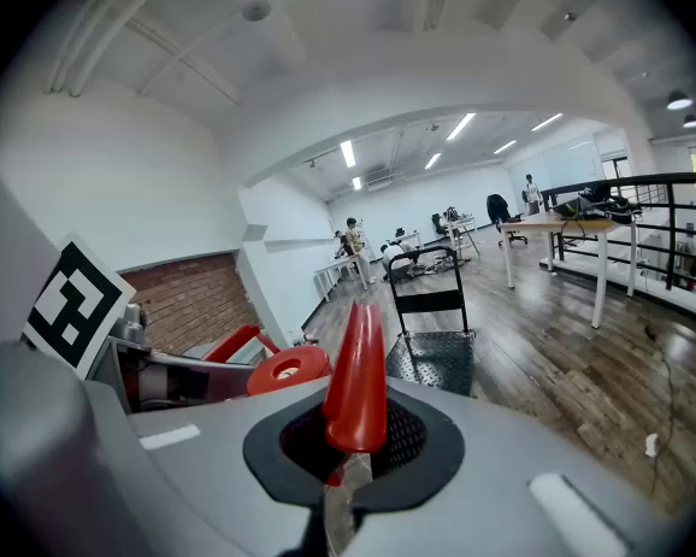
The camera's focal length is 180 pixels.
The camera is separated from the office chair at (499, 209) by nine feet.
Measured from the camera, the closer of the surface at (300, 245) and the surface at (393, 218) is the surface at (300, 245).
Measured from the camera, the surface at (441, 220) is twenty feet away.
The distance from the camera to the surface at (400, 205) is twenty-one feet.
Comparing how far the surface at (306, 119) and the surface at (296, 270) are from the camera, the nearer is the surface at (306, 119).
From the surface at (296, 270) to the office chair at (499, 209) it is thirteen feet.
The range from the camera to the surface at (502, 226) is five feet.
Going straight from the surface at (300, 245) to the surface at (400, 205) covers fourteen feet.
